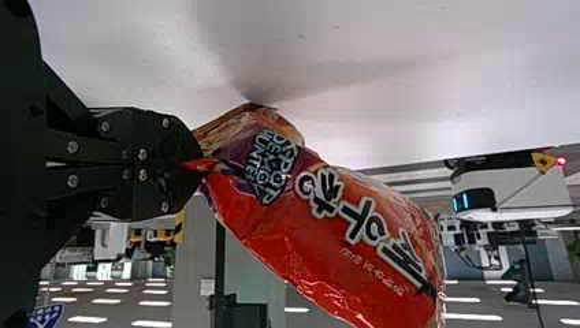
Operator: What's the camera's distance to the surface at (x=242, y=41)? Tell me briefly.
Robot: The camera is separated from the surface at (x=242, y=41) by 20.8 cm.
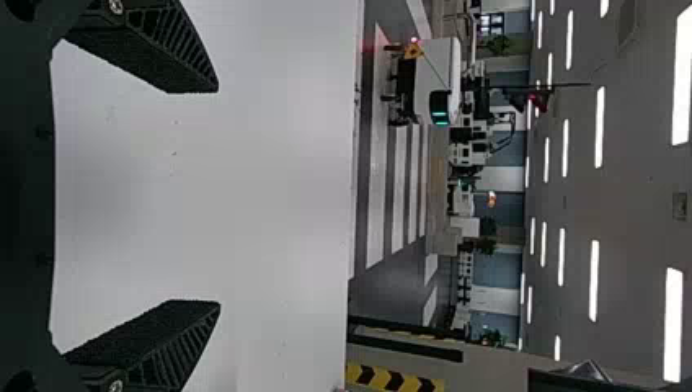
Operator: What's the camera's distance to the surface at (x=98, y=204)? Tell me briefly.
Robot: The camera is separated from the surface at (x=98, y=204) by 21.8 cm.
